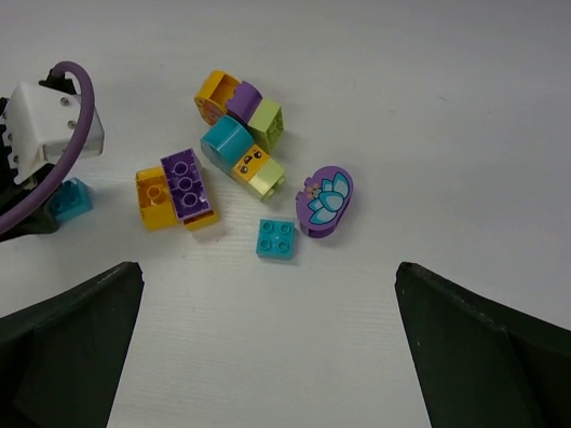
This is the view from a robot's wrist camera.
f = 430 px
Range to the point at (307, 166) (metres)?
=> Approximately 0.420 m.
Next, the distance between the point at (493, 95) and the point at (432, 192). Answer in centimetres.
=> Approximately 12.4 cm.
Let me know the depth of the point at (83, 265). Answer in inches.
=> Approximately 15.8 in.
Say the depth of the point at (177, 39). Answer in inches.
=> Approximately 18.6 in.
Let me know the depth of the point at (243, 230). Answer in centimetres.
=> Approximately 40.4 cm.
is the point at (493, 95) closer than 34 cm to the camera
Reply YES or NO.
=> NO.
